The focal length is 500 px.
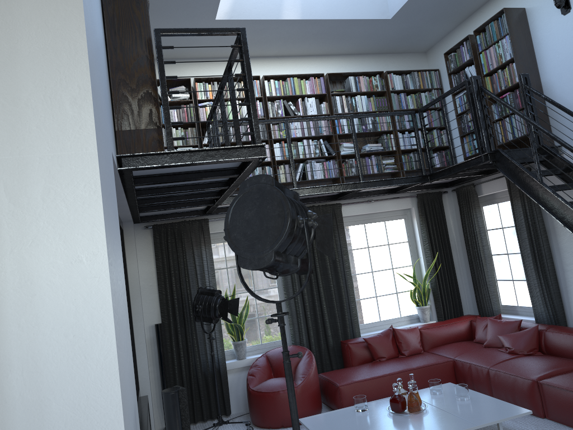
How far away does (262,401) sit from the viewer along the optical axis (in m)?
5.29

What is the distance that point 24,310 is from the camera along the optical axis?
4.90 ft

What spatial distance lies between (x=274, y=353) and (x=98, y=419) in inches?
182

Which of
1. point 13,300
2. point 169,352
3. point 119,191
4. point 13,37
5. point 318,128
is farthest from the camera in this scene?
point 318,128

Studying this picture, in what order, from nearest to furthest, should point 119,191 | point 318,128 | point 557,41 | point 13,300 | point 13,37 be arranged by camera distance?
point 13,300 → point 13,37 → point 119,191 → point 557,41 → point 318,128

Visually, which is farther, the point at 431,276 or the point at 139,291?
the point at 431,276

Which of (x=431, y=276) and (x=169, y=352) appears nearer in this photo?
(x=169, y=352)

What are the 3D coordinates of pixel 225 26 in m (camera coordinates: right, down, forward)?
(-0.72, -1.98, 5.81)

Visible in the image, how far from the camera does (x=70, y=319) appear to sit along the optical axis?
59.9 inches

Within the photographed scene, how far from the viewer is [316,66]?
23.1 feet

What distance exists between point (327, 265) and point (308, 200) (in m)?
0.89

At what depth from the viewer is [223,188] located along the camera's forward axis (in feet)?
14.5

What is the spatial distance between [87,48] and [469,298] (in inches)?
261

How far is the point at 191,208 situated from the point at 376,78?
317cm

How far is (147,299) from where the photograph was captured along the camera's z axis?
595cm

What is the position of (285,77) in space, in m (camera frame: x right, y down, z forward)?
(-0.01, -1.58, 6.66)

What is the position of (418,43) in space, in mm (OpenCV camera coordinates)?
(1903, -2190, 7162)

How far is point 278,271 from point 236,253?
0.62ft

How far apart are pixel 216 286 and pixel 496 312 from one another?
365cm

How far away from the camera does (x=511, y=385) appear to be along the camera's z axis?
15.7ft

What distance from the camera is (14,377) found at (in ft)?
4.79

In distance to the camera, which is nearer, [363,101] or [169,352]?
[169,352]

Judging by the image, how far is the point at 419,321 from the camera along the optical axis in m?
6.97
